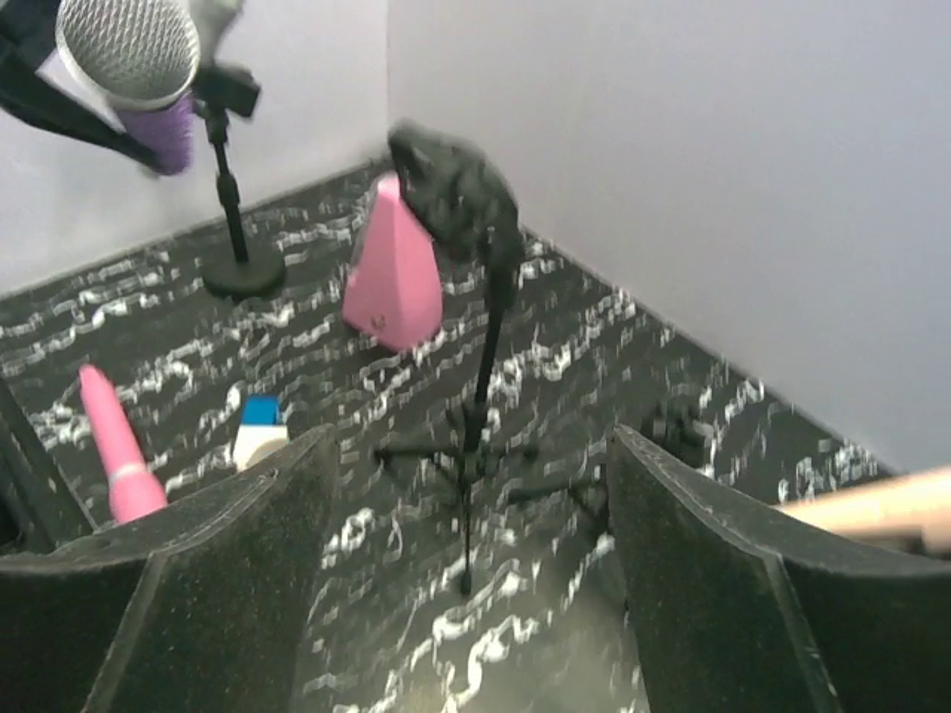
Measured sideways from the fingers, the position of the purple glitter microphone at (134, 51) is fourteen centimetres left.
Only counting the approach direction, the purple glitter microphone at (134, 51) is forward of the fingertip plane by sixteen centimetres.
The camera is separated from the black tripod stand at (477, 459) by fifty-five centimetres.
